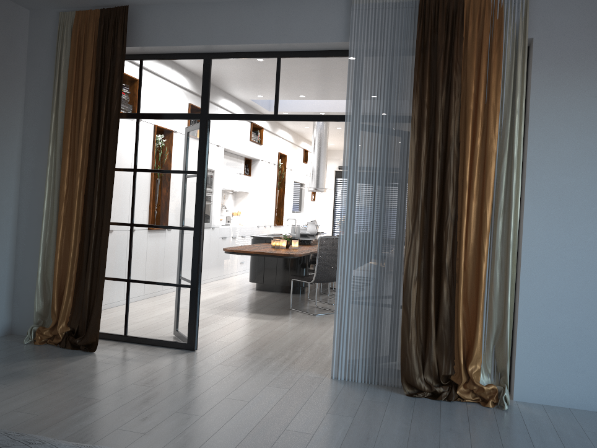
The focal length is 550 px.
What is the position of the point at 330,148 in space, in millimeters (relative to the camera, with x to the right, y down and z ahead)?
(991, -2349, 16998)

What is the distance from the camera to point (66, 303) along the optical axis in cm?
491

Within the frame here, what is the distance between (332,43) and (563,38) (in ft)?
5.70

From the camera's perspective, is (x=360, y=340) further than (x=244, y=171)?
No

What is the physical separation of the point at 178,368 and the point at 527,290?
2.77m

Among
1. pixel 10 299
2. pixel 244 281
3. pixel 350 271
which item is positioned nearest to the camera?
pixel 350 271

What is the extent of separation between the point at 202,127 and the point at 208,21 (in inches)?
36.0

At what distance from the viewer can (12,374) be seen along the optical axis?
407 cm

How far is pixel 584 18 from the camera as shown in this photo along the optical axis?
3950 mm

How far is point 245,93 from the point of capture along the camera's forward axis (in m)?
4.87

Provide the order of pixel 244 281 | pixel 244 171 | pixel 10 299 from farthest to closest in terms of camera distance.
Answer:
pixel 244 171 > pixel 244 281 > pixel 10 299

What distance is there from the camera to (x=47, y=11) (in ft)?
16.9

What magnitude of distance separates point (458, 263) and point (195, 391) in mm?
2127

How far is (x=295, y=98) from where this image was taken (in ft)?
15.6

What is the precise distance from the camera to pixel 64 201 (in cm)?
497

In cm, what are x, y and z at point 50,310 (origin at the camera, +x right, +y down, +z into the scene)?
(-229, 79, 510)

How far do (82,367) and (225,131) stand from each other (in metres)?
6.20

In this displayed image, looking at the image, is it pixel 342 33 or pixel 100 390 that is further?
pixel 342 33

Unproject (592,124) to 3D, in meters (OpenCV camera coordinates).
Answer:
(2.13, -0.72, 3.94)

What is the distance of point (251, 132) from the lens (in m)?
11.1

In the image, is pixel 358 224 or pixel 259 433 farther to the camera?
pixel 358 224

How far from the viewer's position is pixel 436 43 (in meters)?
4.13

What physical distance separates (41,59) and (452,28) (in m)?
3.74
